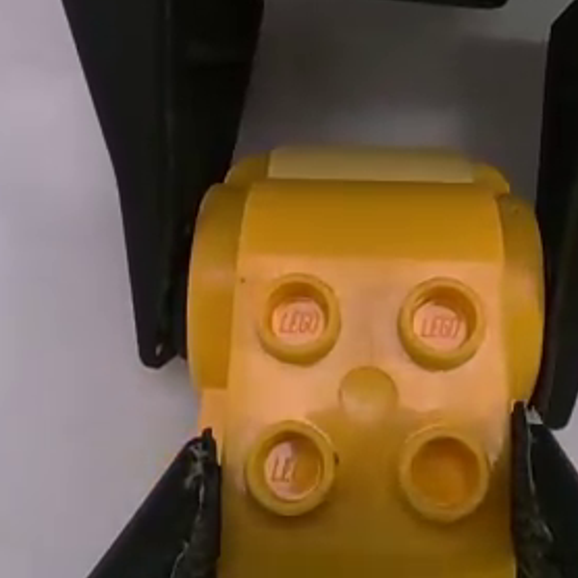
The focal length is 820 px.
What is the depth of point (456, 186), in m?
0.109
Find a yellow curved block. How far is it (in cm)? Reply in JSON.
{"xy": [366, 292], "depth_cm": 9.6}
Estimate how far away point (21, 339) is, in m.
0.152
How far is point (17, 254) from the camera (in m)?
0.159
